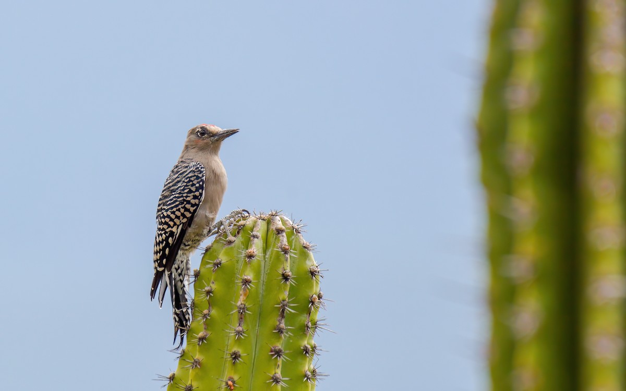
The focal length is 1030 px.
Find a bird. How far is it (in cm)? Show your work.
Pixel: (188, 216)
Endpoints: (175, 341), (208, 125)
Size in the image = √((208 - 175)² + (341 - 125)²) = 219 px
Actual size ≈ 20.5 cm
Distance from the camera = focal length × actual size / size in the image = 1030 × 20.5 / 219 = 96.4 cm
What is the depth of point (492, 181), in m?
0.47
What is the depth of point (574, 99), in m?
0.46
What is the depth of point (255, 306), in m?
0.70
